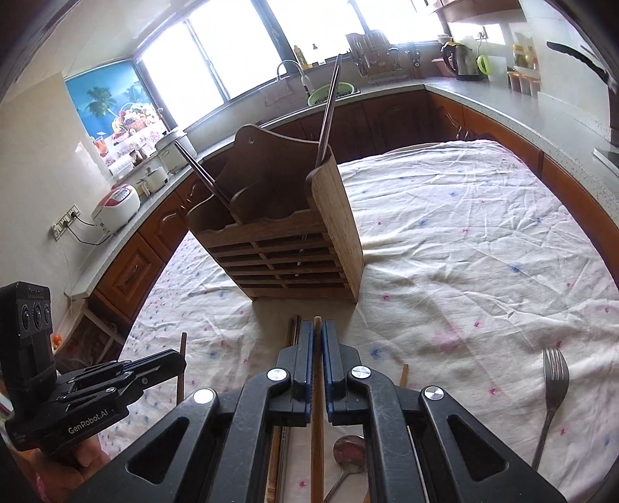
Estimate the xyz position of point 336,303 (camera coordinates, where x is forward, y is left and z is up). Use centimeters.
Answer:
(24.7, -2.3, -3.9)

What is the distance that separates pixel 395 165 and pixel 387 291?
28.0 centimetres

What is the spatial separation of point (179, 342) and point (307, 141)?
12.06 inches

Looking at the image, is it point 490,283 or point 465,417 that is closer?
point 465,417

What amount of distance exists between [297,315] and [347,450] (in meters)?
0.150

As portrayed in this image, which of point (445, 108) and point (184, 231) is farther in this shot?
point (184, 231)

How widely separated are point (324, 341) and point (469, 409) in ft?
0.447

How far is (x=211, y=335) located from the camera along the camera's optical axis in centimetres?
27.8

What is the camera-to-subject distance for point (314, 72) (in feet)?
4.182

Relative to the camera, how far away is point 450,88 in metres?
0.638

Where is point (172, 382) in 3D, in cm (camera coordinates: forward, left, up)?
(24.5, 18.7, -15.3)

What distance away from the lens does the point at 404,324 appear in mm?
202

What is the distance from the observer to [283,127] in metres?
1.164

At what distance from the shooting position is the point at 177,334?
0.305 metres

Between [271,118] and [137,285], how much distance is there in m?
1.459

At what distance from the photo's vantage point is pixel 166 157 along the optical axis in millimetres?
1346

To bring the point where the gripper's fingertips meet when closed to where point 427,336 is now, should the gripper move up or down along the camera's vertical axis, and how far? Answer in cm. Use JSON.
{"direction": "down", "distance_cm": 2.5}

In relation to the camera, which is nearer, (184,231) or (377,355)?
(377,355)

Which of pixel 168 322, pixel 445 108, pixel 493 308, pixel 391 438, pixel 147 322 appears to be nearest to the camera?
pixel 391 438

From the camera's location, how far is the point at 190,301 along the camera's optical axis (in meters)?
0.348

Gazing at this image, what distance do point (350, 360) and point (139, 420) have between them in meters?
0.337

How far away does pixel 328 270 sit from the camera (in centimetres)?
21.1

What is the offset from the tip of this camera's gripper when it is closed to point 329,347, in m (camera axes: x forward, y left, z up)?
(-0.032, -0.005, 0.002)

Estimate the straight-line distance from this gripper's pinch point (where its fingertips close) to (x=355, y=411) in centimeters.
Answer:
6.4

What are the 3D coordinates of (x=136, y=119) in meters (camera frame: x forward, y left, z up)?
(1.385, 1.606, 1.323)

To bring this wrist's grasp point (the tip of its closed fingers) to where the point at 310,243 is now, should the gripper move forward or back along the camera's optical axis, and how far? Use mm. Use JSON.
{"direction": "forward", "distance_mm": 62}

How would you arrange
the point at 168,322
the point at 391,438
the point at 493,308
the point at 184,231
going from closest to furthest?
the point at 391,438
the point at 493,308
the point at 168,322
the point at 184,231
